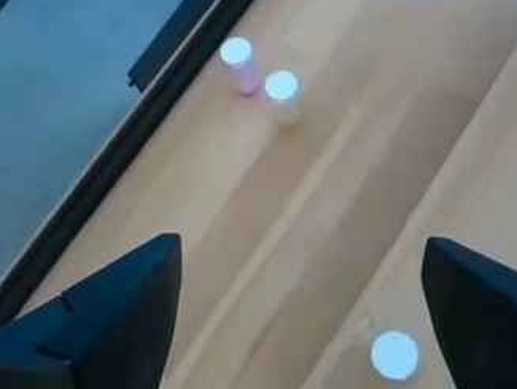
Q: Would a 60 cm advance of the TCP along its approach vector fall short of the pink bottle at (241, 62)?
A: No.
Q: Looking at the image, how far left or right of the fingertips is the pink bottle at (241, 62)?
A: 2.6 cm left.
